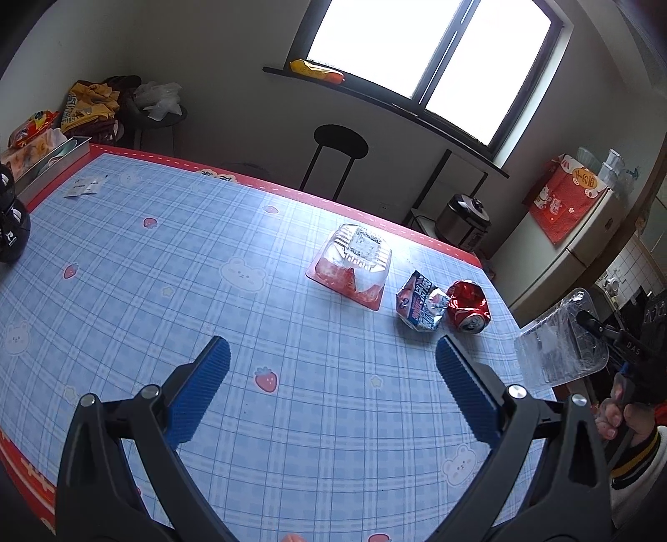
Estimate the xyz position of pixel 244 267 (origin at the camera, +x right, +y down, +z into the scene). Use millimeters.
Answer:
(-130, -1, 358)

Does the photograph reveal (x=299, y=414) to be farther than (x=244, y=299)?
No

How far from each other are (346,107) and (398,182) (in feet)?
1.782

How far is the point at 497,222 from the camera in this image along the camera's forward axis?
1.652m

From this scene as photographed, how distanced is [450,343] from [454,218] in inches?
51.47

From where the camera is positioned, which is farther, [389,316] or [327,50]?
[327,50]

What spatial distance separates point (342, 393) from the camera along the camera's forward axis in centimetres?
27.9

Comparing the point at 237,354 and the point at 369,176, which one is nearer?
the point at 237,354

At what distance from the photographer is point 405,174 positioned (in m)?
1.372

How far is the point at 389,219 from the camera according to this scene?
1.608 metres

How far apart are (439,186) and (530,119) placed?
849 mm

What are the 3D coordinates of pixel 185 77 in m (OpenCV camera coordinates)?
(-0.699, -0.894, 0.808)

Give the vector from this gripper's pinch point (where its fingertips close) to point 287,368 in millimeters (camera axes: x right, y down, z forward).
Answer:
(-54, 82, 148)

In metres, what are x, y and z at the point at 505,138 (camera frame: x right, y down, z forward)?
(1.174, -0.886, 1.311)

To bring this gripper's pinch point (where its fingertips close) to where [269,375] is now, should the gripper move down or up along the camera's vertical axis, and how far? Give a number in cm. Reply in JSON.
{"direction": "down", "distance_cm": 8.6}

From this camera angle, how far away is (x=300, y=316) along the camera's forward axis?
336 mm

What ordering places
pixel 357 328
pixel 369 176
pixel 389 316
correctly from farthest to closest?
pixel 369 176
pixel 389 316
pixel 357 328

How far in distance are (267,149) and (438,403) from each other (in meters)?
1.269

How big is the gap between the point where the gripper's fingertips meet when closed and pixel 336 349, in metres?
0.202

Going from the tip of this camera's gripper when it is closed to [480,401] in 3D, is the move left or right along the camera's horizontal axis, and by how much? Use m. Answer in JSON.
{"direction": "right", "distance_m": 0.049}

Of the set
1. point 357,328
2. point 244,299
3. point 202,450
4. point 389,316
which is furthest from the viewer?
point 389,316

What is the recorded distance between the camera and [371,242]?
1.407ft

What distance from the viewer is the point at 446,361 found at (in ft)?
0.314

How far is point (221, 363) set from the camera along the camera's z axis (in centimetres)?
9.8

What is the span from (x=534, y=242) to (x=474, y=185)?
0.585 metres

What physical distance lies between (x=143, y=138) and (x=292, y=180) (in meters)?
0.857

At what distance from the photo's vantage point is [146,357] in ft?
0.709
